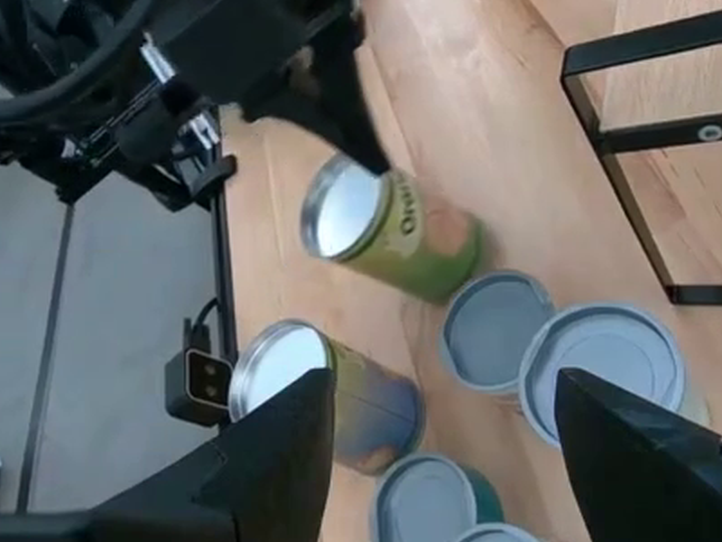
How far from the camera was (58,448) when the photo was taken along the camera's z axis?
6.841ft

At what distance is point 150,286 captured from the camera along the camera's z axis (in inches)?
85.83

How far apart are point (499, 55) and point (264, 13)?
29.8 centimetres

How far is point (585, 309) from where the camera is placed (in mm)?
240

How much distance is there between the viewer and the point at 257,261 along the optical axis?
1.720ft

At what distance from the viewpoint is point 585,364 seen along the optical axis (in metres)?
0.235

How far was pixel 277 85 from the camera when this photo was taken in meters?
0.266

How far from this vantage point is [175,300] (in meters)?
2.035

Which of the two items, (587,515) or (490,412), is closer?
(587,515)

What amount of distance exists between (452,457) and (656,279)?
0.500 feet

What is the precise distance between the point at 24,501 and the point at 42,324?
2.571 feet

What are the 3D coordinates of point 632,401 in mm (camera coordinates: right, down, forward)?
(41, 20, 86)

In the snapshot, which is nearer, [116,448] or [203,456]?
[203,456]

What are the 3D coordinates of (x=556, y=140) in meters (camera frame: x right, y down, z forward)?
(0.133, -0.088, 0.390)

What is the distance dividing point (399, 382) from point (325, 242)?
95 mm

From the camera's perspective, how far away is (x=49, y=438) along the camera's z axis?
214.6 cm

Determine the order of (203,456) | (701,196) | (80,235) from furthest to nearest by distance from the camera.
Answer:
1. (80,235)
2. (701,196)
3. (203,456)

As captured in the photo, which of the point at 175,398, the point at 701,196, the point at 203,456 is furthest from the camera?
the point at 175,398

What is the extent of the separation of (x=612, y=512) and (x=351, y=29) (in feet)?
0.774

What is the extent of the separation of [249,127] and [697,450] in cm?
61.2

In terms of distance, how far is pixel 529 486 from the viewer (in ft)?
0.988

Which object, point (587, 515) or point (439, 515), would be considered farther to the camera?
point (439, 515)

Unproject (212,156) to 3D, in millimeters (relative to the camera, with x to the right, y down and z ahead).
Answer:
(-160, -124, 651)
